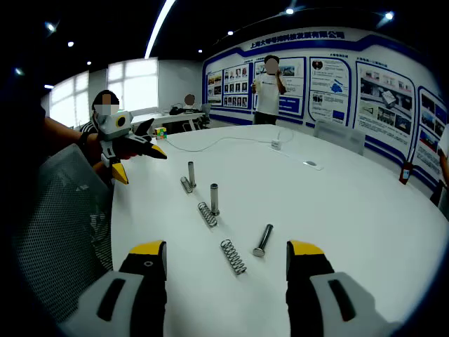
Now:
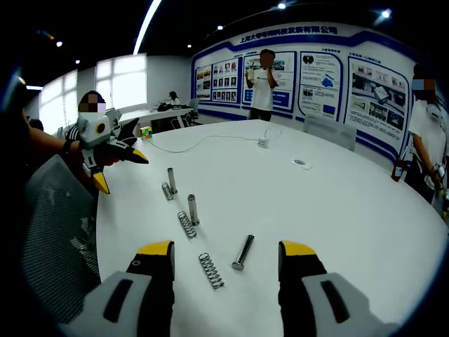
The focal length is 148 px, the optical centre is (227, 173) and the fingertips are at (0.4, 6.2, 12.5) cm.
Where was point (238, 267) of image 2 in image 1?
[259, 254]
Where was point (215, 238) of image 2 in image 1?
[235, 228]
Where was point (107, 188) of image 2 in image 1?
[126, 178]
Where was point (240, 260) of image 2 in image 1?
[262, 246]
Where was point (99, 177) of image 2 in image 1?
[118, 168]
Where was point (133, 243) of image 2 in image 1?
[149, 232]
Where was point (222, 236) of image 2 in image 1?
[242, 226]
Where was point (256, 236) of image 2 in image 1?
[274, 226]
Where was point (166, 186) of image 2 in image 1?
[185, 180]
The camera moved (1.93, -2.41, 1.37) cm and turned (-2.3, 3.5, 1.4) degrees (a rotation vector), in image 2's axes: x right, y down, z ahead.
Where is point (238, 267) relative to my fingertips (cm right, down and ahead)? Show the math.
Match in image 1: (259, 254)
Lens distortion: too large to triangulate
Estimated depth ≈ 16.4 cm
Right of the camera ≈ 1.4 cm
Down from the camera ≈ 12.2 cm
From the fingertips = (right, down, depth) − fingertips = (1.4, 12.2, 16.4) − (0.4, 6.2, 12.5) = (1.0, 6.0, 3.9) cm
Is that point where the fingertips would close? no
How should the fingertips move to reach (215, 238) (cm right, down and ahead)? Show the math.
Match in image 1: (235, 228)
Lens distortion: too large to triangulate
Estimated depth ≈ 21.2 cm
Right of the camera ≈ -1.8 cm
Down from the camera ≈ 10.0 cm
From the fingertips = (right, down, depth) − fingertips = (-1.8, 10.0, 21.2) − (0.4, 6.2, 12.5) = (-2.2, 3.8, 8.7) cm
Is that point where the fingertips would close? no
